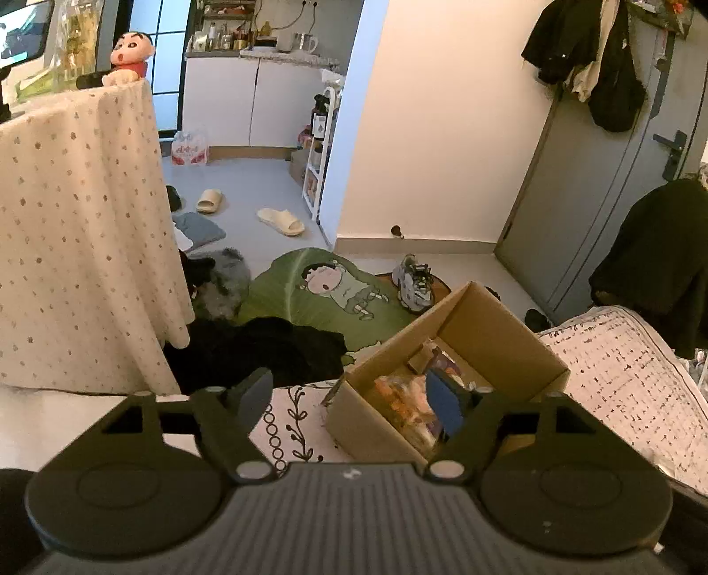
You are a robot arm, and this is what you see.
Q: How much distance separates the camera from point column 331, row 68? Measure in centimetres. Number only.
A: 185
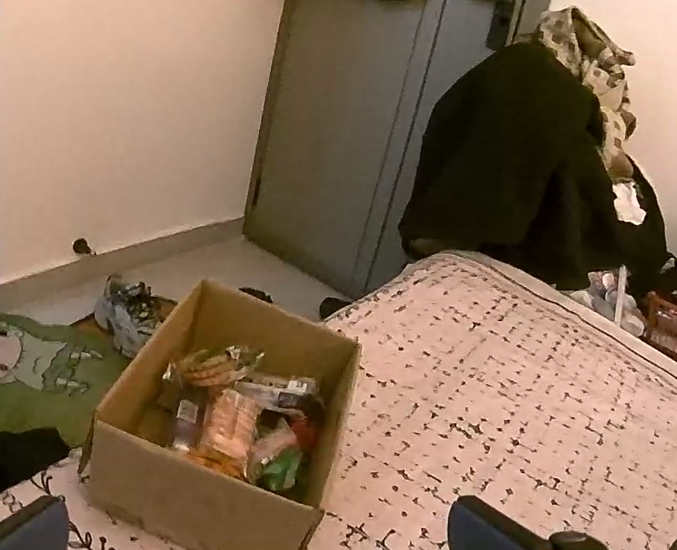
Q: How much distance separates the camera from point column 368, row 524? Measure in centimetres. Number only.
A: 42
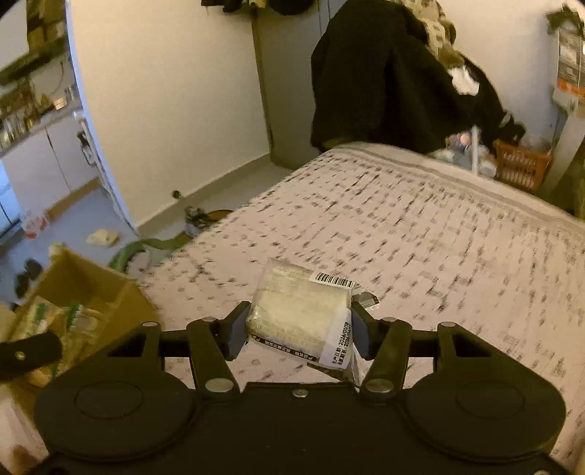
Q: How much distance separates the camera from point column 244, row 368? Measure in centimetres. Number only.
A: 25
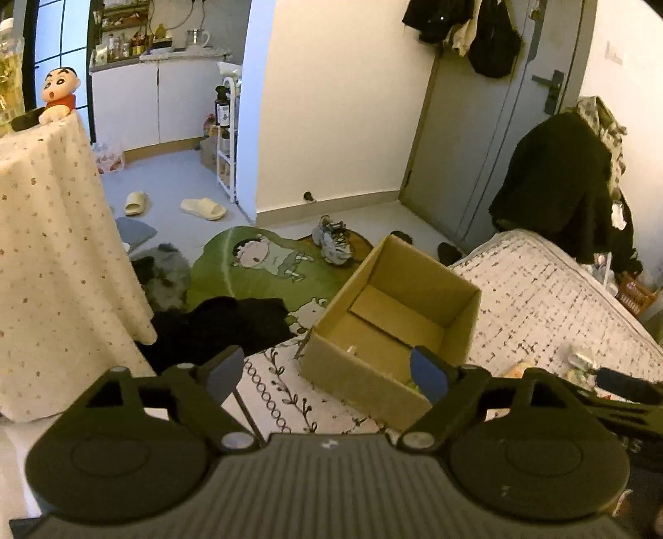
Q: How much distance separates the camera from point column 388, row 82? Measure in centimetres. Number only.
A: 122
